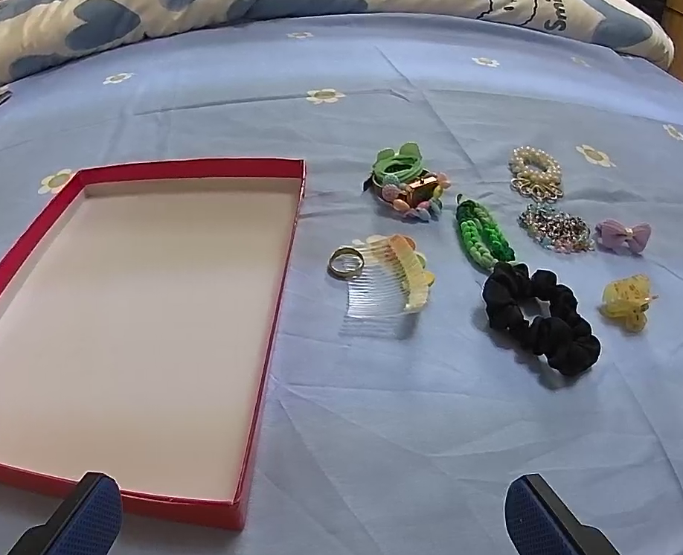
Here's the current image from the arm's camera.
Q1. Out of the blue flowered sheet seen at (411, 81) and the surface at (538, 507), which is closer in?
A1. The surface at (538, 507)

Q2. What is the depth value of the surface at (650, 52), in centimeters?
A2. 97.6 cm

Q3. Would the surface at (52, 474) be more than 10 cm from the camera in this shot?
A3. Yes

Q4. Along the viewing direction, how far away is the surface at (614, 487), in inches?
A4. 7.3 in

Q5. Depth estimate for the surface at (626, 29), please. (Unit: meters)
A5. 0.930 m

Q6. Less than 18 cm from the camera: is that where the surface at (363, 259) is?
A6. No

